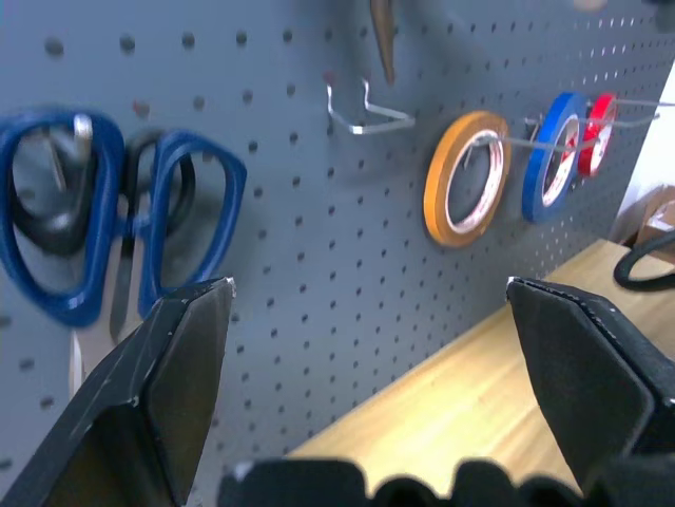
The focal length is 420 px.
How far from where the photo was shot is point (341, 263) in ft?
0.93

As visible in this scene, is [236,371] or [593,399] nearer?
[593,399]

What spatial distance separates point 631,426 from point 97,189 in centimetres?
15.7

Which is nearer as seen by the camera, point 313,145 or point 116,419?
point 116,419

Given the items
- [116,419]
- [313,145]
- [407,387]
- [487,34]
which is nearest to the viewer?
[116,419]

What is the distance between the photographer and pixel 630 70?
45.2 centimetres

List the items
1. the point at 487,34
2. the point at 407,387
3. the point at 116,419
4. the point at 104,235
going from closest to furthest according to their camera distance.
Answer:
1. the point at 116,419
2. the point at 104,235
3. the point at 487,34
4. the point at 407,387

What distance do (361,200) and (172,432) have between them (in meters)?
0.22

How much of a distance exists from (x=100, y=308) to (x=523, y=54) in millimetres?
340

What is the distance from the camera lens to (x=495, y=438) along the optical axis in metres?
0.35

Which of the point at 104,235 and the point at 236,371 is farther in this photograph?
the point at 236,371

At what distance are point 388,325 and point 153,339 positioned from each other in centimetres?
29.7

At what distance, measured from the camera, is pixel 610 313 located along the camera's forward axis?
0.08 m

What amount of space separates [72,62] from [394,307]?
27.2 cm

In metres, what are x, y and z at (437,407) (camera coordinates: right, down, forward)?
(0.094, 0.142, 0.386)

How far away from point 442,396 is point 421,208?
191 mm

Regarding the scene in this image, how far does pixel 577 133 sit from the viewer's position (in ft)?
1.34

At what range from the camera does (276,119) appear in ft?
0.70

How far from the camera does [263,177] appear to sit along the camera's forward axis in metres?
0.22

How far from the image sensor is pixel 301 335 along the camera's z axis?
290 millimetres

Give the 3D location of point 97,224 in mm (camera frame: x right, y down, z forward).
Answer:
(-82, -11, 142)

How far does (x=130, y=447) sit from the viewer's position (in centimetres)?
6.2

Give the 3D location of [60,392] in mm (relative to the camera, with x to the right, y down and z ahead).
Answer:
(-133, 66, 198)
